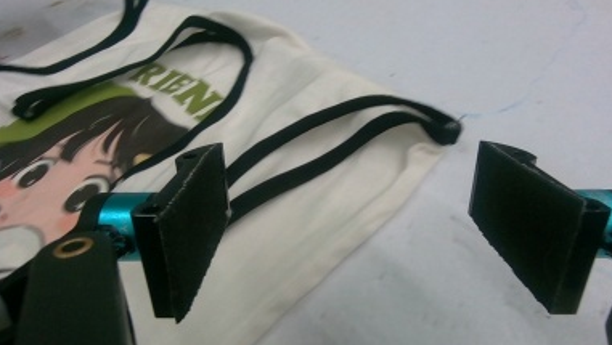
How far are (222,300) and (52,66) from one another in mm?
272

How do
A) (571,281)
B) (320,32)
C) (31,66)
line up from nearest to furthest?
(571,281), (320,32), (31,66)

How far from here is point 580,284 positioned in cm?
6.7

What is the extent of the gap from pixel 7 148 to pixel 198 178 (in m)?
0.208

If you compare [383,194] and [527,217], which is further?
[383,194]

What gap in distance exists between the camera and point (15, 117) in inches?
9.57

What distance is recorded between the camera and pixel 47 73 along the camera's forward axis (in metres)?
0.284

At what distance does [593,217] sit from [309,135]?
0.143m

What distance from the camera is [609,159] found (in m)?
0.163

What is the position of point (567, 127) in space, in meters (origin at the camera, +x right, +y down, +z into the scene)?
(0.138, -0.024, 0.179)

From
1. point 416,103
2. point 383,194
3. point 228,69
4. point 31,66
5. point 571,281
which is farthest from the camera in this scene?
point 31,66

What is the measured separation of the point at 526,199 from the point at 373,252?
7.9 cm

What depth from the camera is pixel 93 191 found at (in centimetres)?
18.6

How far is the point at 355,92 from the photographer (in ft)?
0.715

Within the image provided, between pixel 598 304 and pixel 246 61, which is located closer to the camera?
pixel 598 304

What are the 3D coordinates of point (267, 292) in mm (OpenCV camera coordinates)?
(-15, 47, 137)

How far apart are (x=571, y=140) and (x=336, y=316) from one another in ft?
0.487

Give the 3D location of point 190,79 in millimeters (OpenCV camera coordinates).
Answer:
(-81, -66, 246)

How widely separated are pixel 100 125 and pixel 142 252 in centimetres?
18.7

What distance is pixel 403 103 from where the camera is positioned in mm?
194

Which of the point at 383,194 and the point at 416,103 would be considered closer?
the point at 383,194

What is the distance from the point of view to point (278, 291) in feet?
0.450

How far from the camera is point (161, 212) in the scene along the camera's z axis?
0.071 metres
